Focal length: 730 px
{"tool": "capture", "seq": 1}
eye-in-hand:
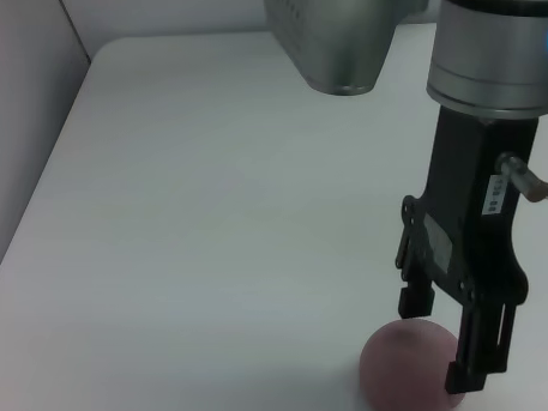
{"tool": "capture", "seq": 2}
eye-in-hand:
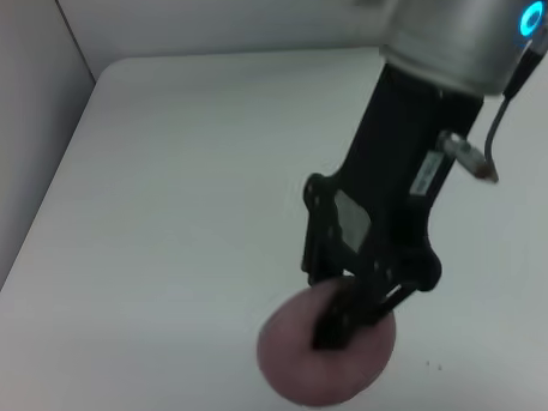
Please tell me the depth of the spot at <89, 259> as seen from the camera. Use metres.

0.623

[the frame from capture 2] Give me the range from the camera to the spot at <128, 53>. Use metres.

0.839

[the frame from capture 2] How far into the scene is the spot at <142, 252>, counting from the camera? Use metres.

0.621

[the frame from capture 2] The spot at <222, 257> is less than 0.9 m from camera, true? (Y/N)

Y

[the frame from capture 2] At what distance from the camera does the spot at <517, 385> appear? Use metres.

0.496

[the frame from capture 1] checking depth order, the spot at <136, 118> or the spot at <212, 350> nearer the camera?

spot at <212, 350>

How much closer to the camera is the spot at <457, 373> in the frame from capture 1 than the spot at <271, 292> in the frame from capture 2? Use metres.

0.219

